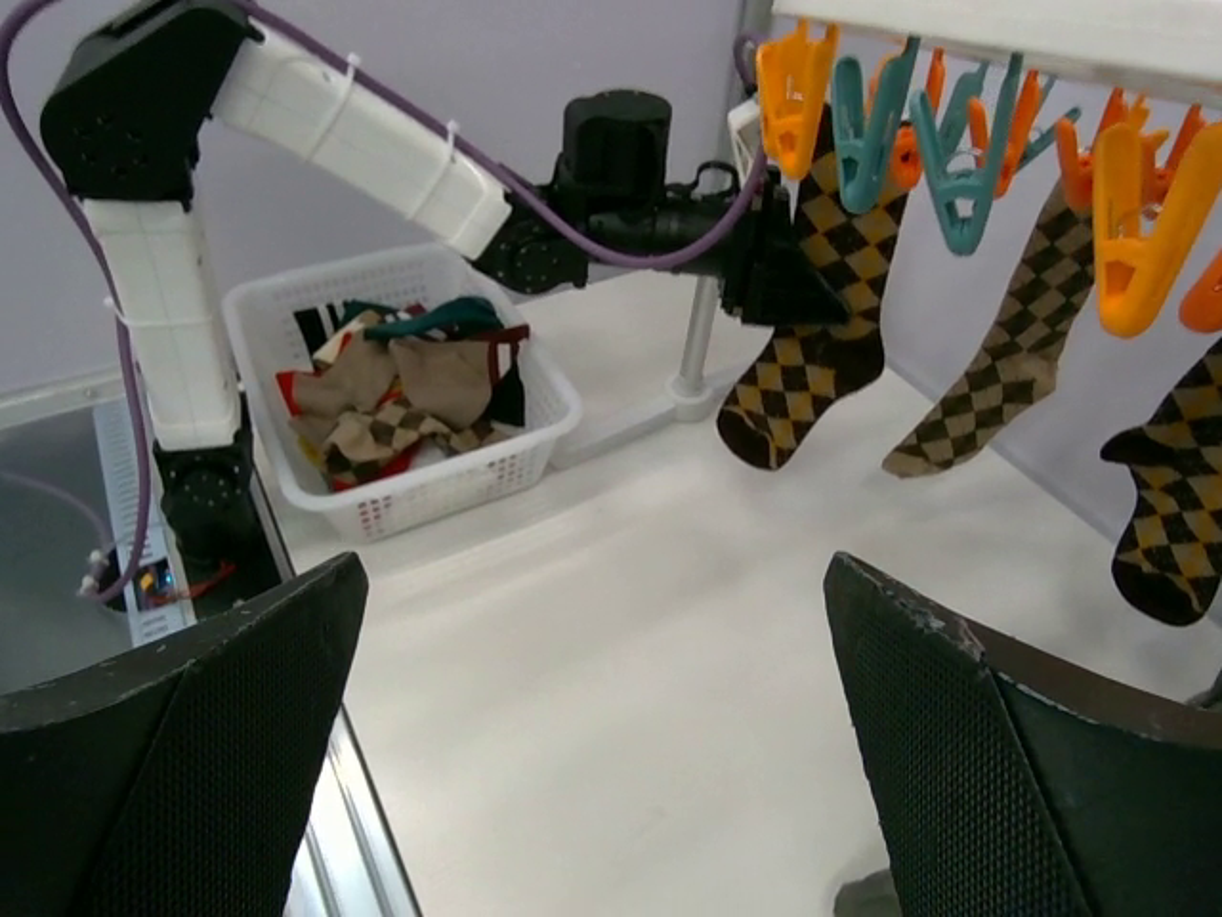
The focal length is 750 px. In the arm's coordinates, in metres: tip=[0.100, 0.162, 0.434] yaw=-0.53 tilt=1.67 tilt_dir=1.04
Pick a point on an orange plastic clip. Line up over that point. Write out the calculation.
Orange plastic clip: at (791, 65)
Where the gripper would land: below the image
Error right in the image ≈ 0.097 m
Error up in the image ≈ 0.315 m
Image right, in the arm's axes = (cos(yaw), sin(yaw)) = (cos(-0.53), sin(-0.53)) = (0.863, -0.506)
Image up, in the arm's axes = (-sin(yaw), cos(yaw)) = (0.506, 0.863)
Move = error right * image right + error up * image up = 0.097 * (0.863, -0.506) + 0.315 * (0.506, 0.863) = (0.243, 0.223) m
Goal = tip + move = (0.100, 0.162) + (0.243, 0.223) = (0.343, 0.385) m
Distance to move = sqrt(0.243^2 + 0.223^2) = 0.330 m
Lined up before moving (within 0.02 m)? 0.330 >= 0.02, so no
